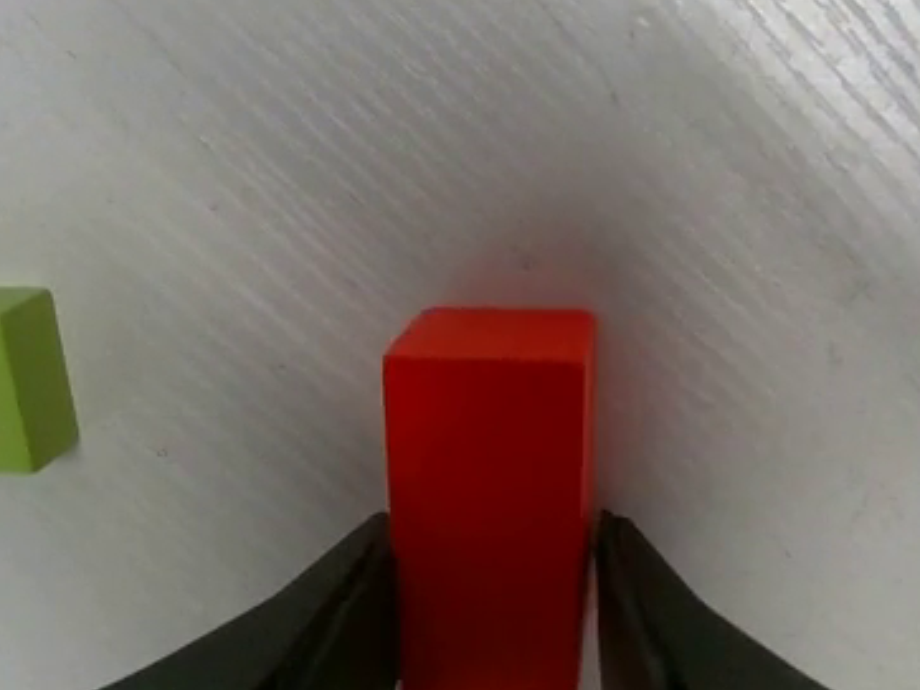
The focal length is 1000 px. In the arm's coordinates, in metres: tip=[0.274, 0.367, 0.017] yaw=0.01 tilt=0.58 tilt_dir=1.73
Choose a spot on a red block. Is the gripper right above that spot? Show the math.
Red block: at (485, 508)
Going straight down, the gripper lands at: (501, 541)
Offset right in the image: about 0.001 m
Offset up in the image: about 0.015 m
Image right, in the arm's axes = (cos(yaw), sin(yaw)) = (cos(0.01), sin(0.01)) = (1.000, 0.010)
Image up, in the arm's axes = (-sin(yaw), cos(yaw)) = (-0.010, 1.000)
Move = offset right * image right + offset up * image up = 0.001 * (1.000, 0.010) + 0.015 * (-0.010, 1.000) = (0.001, 0.015) m
New position = tip + move = (0.274, 0.367) + (0.001, 0.015) = (0.275, 0.382) m
Length of the move = sqrt(0.001^2 + 0.015^2) = 0.015 m
Lined up (within 0.02 m)? 0.015 < 0.02, so yes
